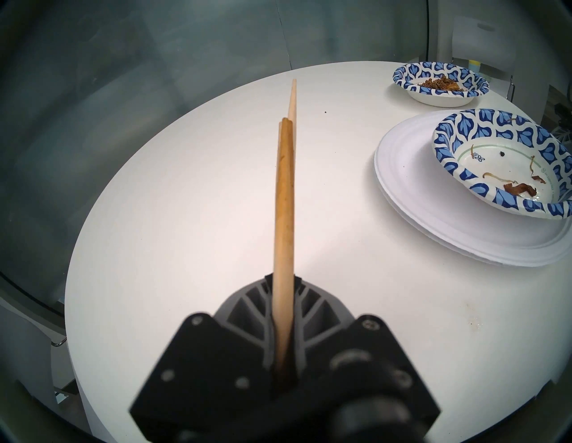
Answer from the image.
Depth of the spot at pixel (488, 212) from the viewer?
17.8 cm from the camera.

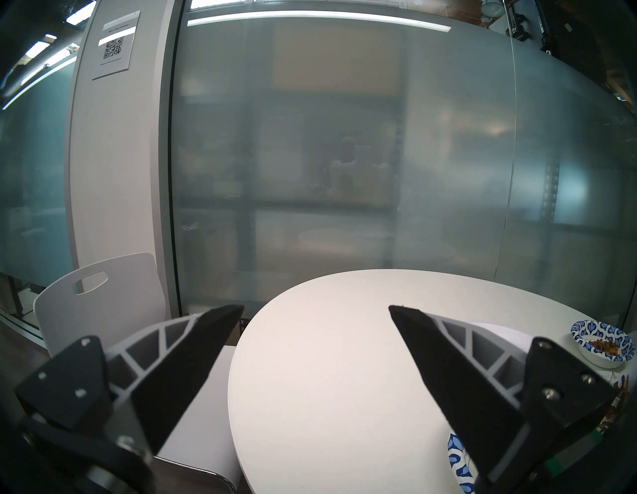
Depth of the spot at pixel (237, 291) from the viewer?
100.2 cm from the camera.

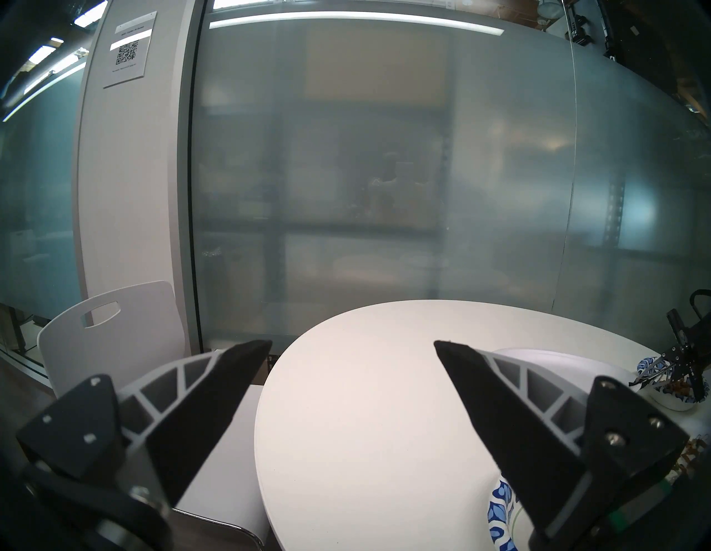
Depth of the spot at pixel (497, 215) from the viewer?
88.0 cm from the camera.

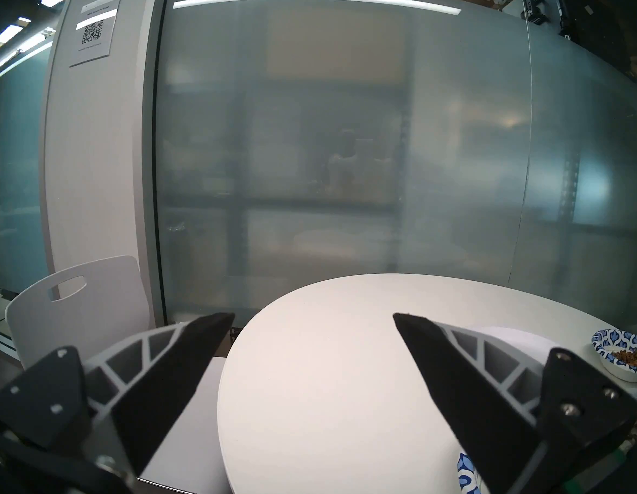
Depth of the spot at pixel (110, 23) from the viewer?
70.3 cm from the camera.

